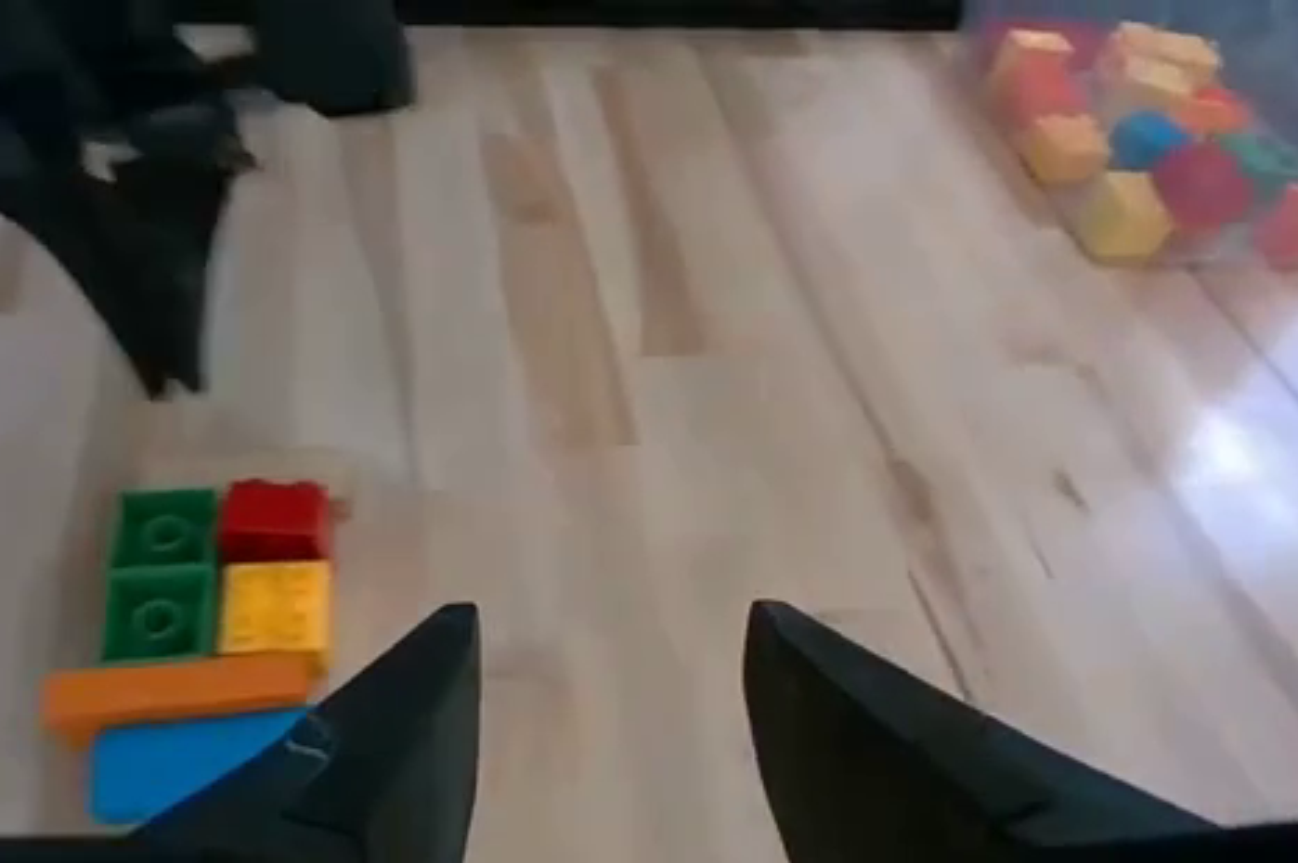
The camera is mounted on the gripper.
In distance from the camera, the plain wooden block @ (x=1123, y=226) compared with the green block @ (x=157, y=597) is farther.
compared to the plain wooden block @ (x=1123, y=226), the green block @ (x=157, y=597) is more to the left in this shot.
To reach the plain wooden block @ (x=1123, y=226), the red cube @ (x=277, y=519) would have to move horizontally in the image, toward the right.
Vertical direction of the plain wooden block @ (x=1123, y=226) from the green block @ (x=157, y=597) in the frame: up
Vertical direction of the plain wooden block @ (x=1123, y=226) from the red cube @ (x=277, y=519) in the frame: up
toward the plain wooden block @ (x=1123, y=226), the camera-relative depth direction for the red cube @ (x=277, y=519): farther
